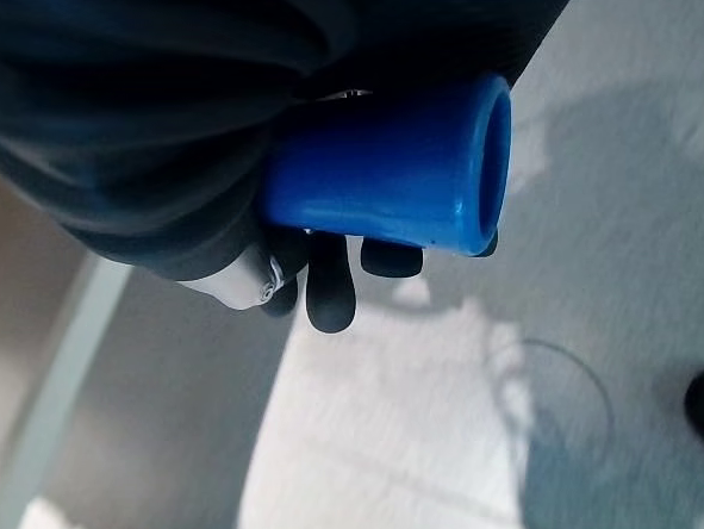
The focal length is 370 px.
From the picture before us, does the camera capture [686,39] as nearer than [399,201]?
No

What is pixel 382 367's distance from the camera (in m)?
0.423

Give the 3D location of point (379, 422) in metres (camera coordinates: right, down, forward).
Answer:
(0.030, 0.172, 0.401)

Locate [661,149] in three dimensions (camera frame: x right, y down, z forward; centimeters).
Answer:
(31.7, -11.7, 40.6)

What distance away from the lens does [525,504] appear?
34.1 centimetres

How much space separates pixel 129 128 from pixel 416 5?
0.161 feet

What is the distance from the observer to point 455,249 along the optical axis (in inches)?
3.27

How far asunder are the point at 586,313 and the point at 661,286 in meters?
0.070

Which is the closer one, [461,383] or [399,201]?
[399,201]

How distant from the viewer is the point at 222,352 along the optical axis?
48.9 centimetres

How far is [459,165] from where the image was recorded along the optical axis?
73 mm

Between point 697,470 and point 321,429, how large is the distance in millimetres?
345

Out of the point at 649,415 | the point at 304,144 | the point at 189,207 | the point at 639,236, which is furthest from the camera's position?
the point at 639,236

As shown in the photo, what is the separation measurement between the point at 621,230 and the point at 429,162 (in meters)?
0.412

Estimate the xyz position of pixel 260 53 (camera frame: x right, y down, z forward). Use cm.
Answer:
(-1.2, -2.9, 5.3)

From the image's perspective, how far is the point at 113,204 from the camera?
58mm

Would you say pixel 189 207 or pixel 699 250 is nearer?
pixel 189 207

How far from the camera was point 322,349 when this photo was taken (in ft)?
1.479

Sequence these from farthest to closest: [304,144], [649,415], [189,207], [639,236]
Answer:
[639,236], [649,415], [304,144], [189,207]

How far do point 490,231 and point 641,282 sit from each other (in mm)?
386

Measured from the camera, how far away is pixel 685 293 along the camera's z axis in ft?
1.197

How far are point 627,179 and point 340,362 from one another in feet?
1.189

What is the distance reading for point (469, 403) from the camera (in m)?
0.385
